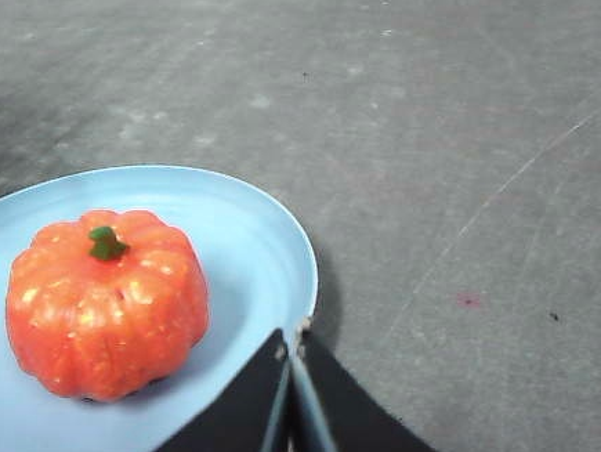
Operator: From where the camera sits, does pixel (289,285) lie nearer than pixel (104,31)? Yes or no?
Robot: Yes
Operator: From where the camera sits, does pixel (337,293) lie nearer than pixel (477,206)? Yes or no?
Robot: Yes
Operator: From where the camera sits, does pixel (205,371) lie nearer than pixel (90,138)? Yes or no?
Robot: Yes
Operator: How far away from the viewer does pixel (122,337) sit?
Robot: 22.6 cm
Operator: Pixel (104,31) is how far from pixel (289,285)?
Robot: 41.8 cm
